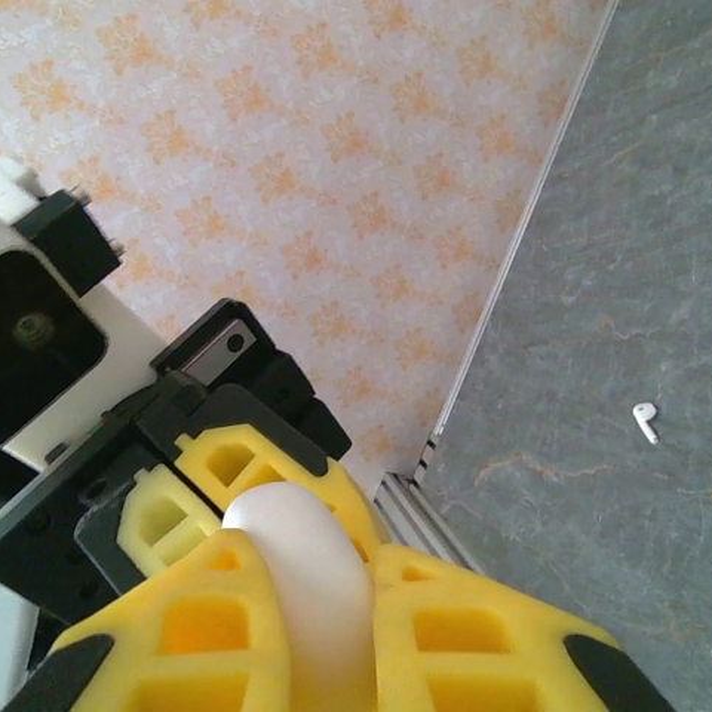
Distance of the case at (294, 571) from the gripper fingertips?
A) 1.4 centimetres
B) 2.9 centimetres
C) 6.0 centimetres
A
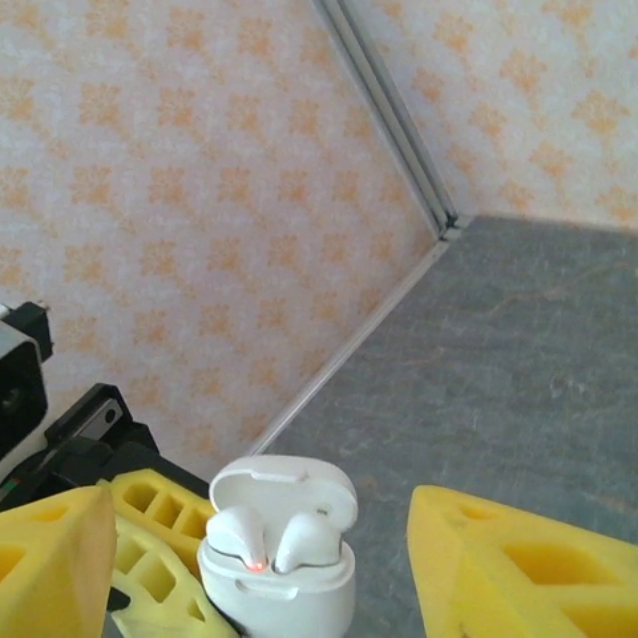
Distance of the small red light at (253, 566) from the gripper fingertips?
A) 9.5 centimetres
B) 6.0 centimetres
B
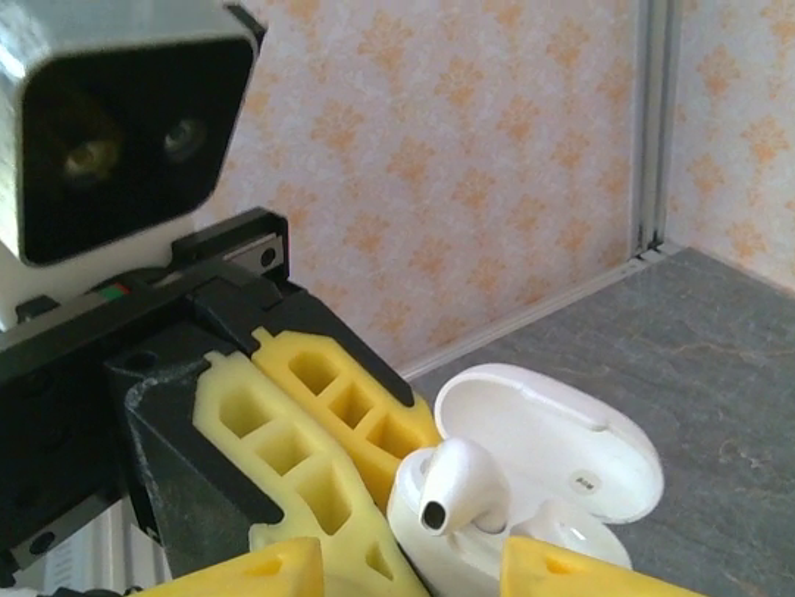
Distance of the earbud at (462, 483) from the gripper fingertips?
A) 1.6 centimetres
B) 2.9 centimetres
A
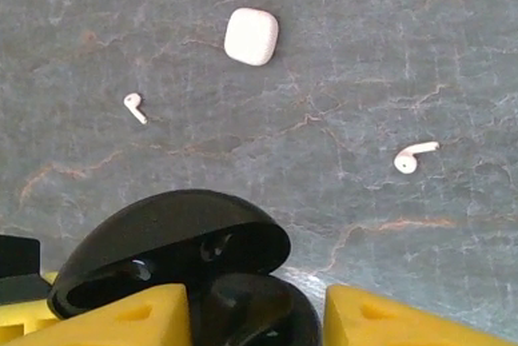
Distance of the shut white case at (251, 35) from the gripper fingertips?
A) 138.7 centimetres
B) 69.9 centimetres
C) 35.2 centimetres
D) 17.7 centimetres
C
